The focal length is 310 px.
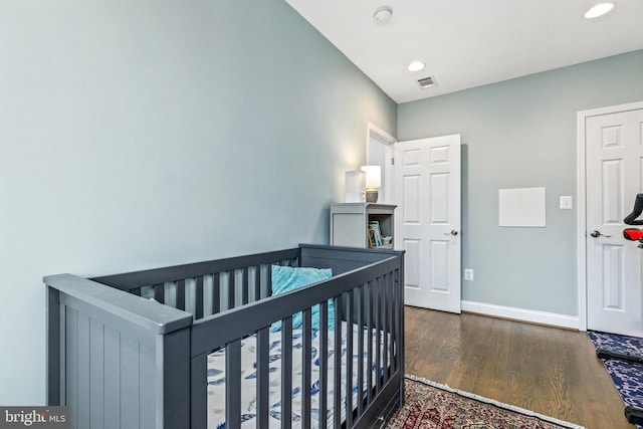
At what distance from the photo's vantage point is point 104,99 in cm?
120

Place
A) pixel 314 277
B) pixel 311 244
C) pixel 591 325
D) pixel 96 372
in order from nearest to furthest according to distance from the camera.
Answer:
1. pixel 96 372
2. pixel 314 277
3. pixel 311 244
4. pixel 591 325

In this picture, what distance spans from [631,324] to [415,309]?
6.00ft

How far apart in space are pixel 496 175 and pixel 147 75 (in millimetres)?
3280

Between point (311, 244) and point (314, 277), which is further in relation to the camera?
point (311, 244)

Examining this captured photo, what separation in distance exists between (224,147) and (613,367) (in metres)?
2.97

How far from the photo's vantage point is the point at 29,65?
102 cm

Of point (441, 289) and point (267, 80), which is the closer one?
point (267, 80)

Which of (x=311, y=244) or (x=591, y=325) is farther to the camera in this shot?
(x=591, y=325)

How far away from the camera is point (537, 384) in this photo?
76.0 inches

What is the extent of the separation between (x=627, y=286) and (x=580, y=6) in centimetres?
233

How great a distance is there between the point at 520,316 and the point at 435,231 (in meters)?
1.19

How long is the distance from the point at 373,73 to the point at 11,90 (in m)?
2.82

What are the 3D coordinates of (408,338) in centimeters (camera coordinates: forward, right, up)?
(268, 76, -109)

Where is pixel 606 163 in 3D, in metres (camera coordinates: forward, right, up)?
(2.77, 2.58, 0.46)

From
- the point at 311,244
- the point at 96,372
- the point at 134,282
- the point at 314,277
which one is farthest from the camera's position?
the point at 311,244

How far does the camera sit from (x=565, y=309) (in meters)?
2.95

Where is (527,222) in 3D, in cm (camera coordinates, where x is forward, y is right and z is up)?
(311, 210, -8)

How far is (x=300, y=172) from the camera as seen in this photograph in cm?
225

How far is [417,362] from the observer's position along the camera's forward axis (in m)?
2.23

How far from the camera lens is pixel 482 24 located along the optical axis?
91.1 inches

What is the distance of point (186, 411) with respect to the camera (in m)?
0.61

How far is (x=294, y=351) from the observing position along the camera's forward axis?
58.3 inches
